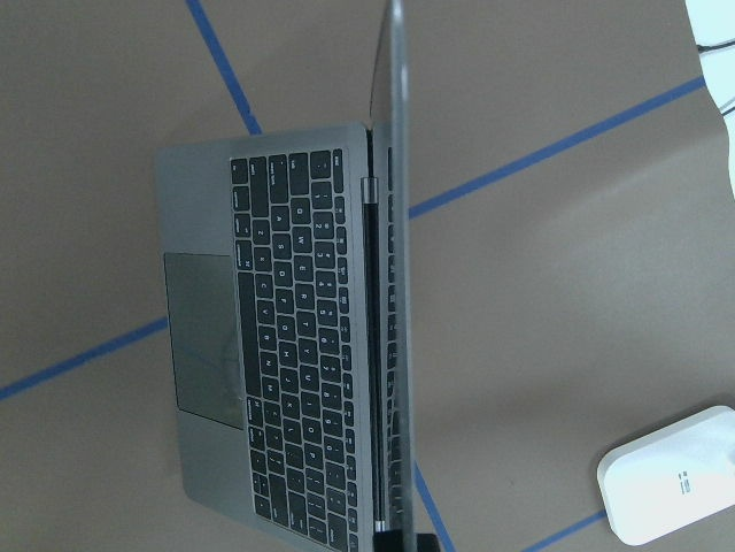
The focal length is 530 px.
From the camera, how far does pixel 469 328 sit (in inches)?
19.70

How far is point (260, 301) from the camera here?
369 millimetres

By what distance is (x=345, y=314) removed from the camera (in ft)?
1.067

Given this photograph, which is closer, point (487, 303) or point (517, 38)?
point (517, 38)

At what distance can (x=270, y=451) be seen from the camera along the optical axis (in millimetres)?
388

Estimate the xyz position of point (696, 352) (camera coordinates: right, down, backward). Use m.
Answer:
(0.334, 0.075, -0.540)

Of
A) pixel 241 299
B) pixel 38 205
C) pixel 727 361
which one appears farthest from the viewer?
pixel 727 361

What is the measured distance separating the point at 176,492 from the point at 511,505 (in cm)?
33.3

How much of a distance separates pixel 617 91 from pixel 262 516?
0.463 metres

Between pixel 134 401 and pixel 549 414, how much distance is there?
394mm

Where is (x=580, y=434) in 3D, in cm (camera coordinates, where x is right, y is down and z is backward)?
(21.7, 15.9, -54.3)

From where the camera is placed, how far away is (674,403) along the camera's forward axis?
551 mm

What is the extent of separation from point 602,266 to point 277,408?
12.98 inches

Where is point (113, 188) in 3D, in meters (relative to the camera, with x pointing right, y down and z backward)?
(-0.207, -0.073, -0.433)

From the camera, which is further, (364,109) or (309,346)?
(364,109)

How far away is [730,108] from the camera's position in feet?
1.600

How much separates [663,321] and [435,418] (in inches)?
9.64

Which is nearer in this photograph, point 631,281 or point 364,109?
point 364,109

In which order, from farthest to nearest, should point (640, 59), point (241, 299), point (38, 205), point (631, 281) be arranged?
point (631, 281) → point (640, 59) → point (38, 205) → point (241, 299)

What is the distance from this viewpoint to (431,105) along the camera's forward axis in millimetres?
452

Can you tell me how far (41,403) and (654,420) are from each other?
1.932 ft

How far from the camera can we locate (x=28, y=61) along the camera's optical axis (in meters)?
0.405

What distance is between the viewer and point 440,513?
0.537 meters
